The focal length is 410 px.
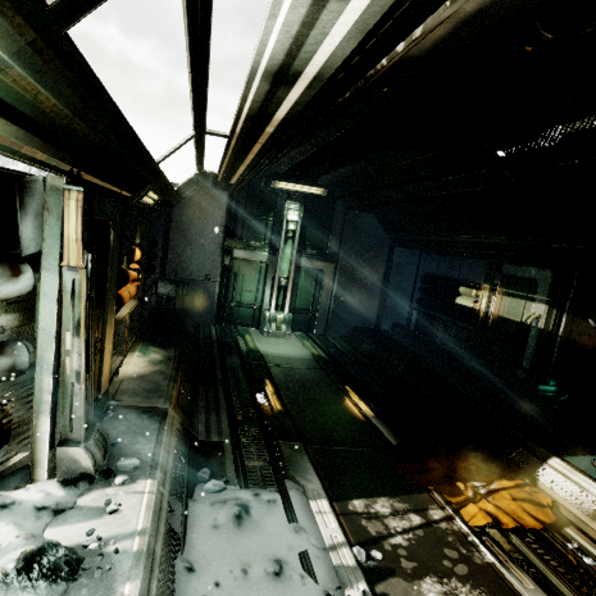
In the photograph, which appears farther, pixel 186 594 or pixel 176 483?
pixel 176 483

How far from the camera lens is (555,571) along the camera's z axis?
433 centimetres

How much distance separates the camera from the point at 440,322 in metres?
12.2

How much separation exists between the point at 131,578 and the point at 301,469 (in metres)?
2.80

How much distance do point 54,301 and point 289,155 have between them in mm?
6782

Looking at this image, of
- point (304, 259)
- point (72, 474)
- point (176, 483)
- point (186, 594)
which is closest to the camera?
point (186, 594)

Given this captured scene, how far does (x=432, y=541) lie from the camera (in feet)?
14.6

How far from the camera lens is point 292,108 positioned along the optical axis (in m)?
3.65

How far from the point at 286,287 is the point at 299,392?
16.4 ft

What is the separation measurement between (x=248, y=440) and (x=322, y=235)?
820cm

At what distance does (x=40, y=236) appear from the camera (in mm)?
3411

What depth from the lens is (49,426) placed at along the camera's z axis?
11.2 ft

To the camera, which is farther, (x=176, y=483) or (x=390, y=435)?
(x=390, y=435)

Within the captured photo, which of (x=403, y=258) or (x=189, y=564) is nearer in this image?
(x=189, y=564)

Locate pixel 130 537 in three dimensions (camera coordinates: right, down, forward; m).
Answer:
(-1.33, 1.89, 3.11)

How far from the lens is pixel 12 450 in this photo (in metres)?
3.58

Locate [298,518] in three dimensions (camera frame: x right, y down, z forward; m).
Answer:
(-0.02, 2.36, 4.37)

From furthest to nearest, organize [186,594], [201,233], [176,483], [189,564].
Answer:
[201,233] > [176,483] > [189,564] > [186,594]

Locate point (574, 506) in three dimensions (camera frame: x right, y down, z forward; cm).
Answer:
(343, 261, 540)

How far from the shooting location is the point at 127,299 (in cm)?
664

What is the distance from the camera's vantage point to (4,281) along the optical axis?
3.17 meters

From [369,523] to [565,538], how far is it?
2335mm

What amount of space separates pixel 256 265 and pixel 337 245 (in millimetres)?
2628
